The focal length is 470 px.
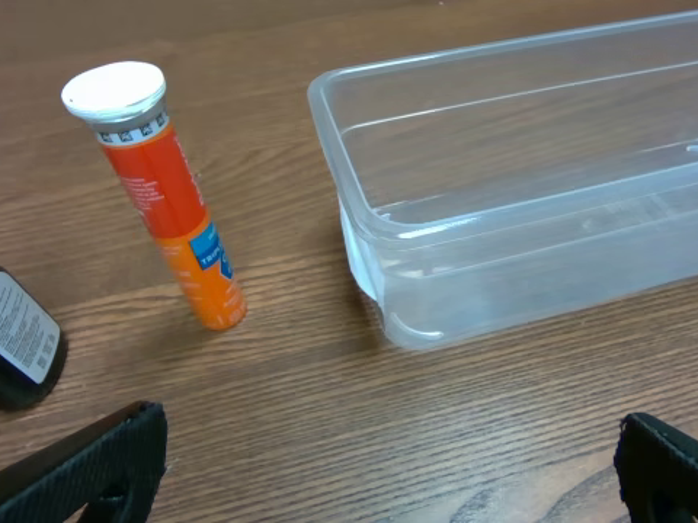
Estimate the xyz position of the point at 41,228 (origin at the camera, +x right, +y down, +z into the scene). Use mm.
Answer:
(-210, -22, 342)

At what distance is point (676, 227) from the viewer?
212mm

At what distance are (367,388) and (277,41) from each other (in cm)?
42.4

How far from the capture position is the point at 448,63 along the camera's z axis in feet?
0.820

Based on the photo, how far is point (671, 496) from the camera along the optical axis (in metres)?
0.073

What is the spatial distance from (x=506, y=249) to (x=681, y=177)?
0.073 metres

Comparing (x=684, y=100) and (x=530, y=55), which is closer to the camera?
(x=530, y=55)

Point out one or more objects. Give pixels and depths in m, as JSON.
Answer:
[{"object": "white cap", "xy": [115, 92], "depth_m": 0.171}]

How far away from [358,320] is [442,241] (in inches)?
4.13

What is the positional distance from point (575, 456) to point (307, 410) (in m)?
0.126

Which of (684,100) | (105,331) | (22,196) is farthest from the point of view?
(22,196)

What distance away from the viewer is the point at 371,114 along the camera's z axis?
26.2 cm

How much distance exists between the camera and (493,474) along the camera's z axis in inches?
7.95

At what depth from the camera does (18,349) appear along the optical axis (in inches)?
9.09

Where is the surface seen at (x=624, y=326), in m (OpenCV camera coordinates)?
(0.151, 0.035, 0.244)

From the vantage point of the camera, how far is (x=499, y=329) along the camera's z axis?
25.0cm

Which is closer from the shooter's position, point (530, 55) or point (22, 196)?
point (530, 55)

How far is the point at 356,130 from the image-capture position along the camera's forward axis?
0.875 feet
